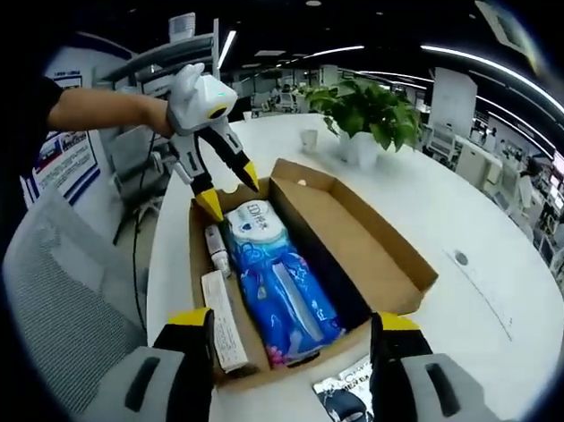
Prompt: How far away does point (x=147, y=217) sit from the point where this was shot, in meters? Answer in JSON.
Response: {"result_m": 1.7}

Prompt: Depth of point (x=226, y=76) minus depth of point (x=445, y=141), in meters? Answer in JSON.
Response: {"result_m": 2.8}

Prompt: Tell me how far it is between point (x=147, y=217) and point (x=235, y=76). Measure in meters. Answer in JSON.
Response: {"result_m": 5.4}

Prompt: how far apart point (x=445, y=141) and point (x=142, y=170)
Measure in meters. Answer in JSON.
Response: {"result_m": 4.0}

Prompt: nearer the camera? point (x=235, y=76) or point (x=432, y=306)
Answer in JSON.
Response: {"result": "point (x=432, y=306)"}

Prompt: Estimate the true distance between point (x=301, y=114) and point (x=226, y=76). Measure in meters. Answer in JSON.
Response: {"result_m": 5.1}

Prompt: Checking: how far is point (x=142, y=170) from my camera right now, in meters? Answer in JSON.
Response: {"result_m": 1.6}

Prompt: At what distance from the camera does point (x=301, y=114) appear, in meters? Answer in JSON.
Response: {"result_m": 1.6}

